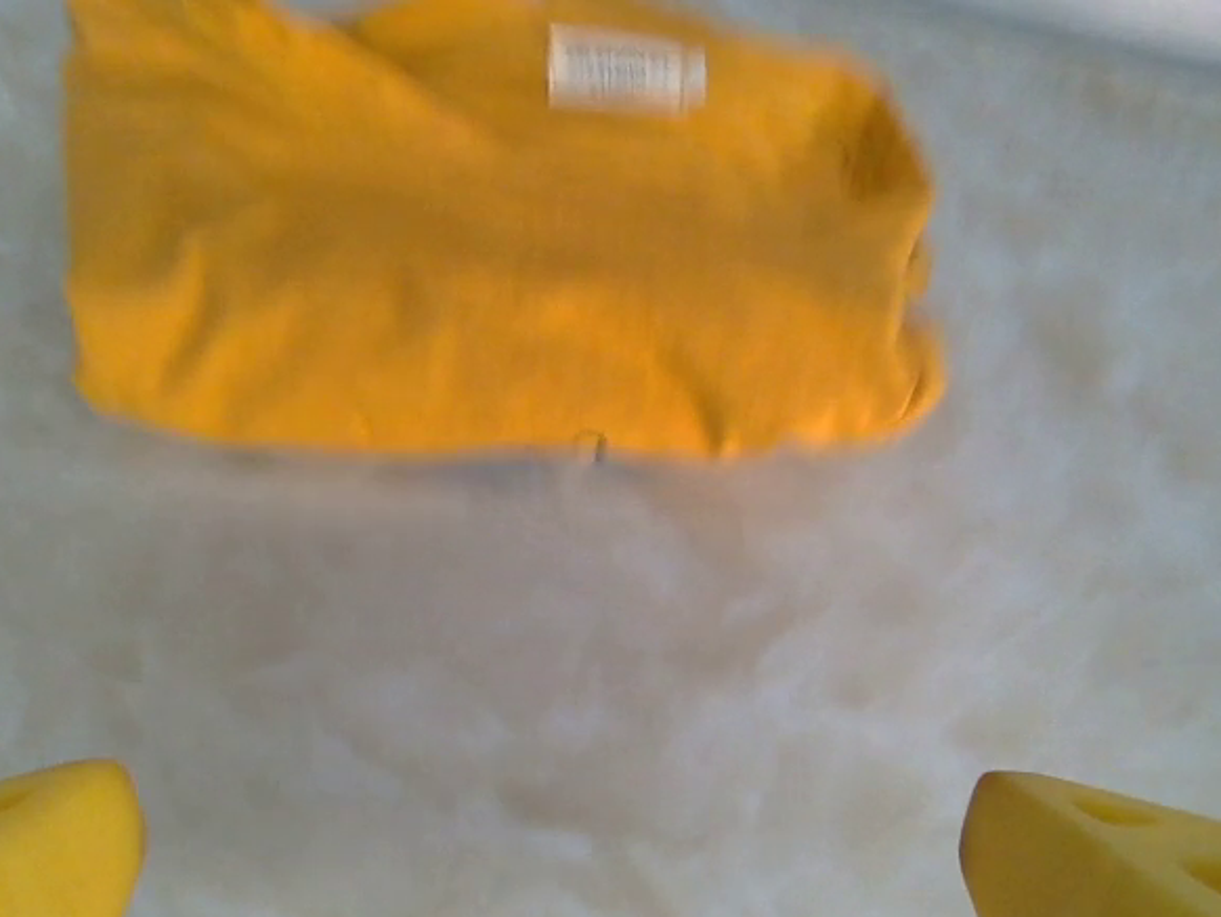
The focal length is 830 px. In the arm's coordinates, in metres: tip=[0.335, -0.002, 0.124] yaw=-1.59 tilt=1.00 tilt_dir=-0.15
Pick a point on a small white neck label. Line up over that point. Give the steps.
Small white neck label: at (626, 70)
Going straight down, the gripper lands at: (451, 905)
Gap right in the image: about 0.030 m
Gap up in the image: about 0.215 m
Image right, in the arm's axes = (cos(yaw), sin(yaw)) = (cos(-1.59), sin(-1.59)) = (-0.019, -1.000)
Image up, in the arm's axes = (-sin(yaw), cos(yaw)) = (1.000, -0.019)
Move = gap right * image right + gap up * image up = 0.030 * (-0.019, -1.000) + 0.215 * (1.000, -0.019) = (0.214, -0.034) m
New position = tip + move = (0.335, -0.002) + (0.214, -0.034) = (0.549, -0.036) m
Length of the move = sqrt(0.214^2 + (-0.034)^2) = 0.217 m
Lined up before moving (within 0.02 m)? 0.217 >= 0.02, so no
